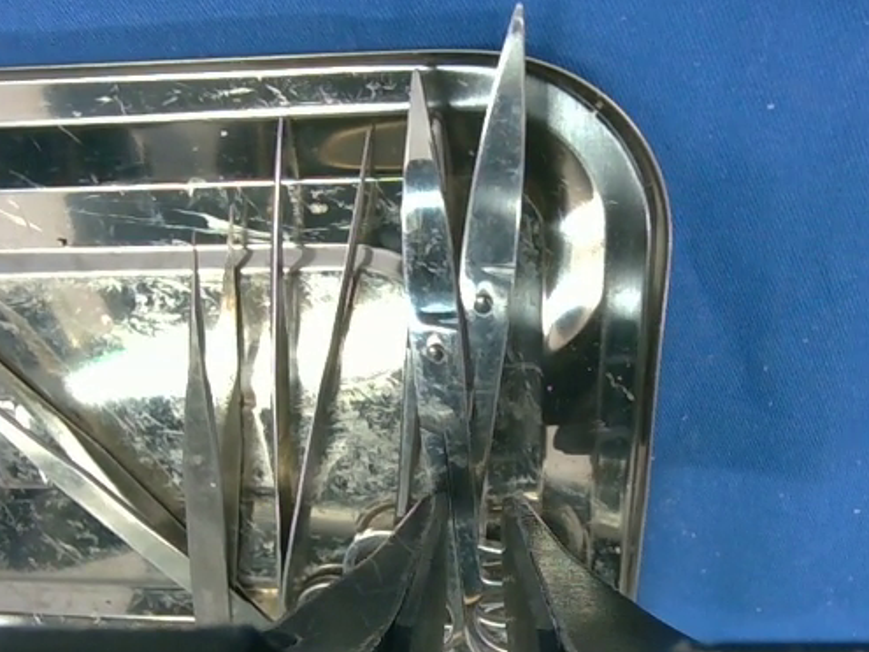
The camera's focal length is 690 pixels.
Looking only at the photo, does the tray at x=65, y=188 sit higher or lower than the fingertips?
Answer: Higher.
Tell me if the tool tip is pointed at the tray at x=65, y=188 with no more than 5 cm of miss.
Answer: No.
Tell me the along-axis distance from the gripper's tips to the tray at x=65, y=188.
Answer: Roughly 0.042 m.
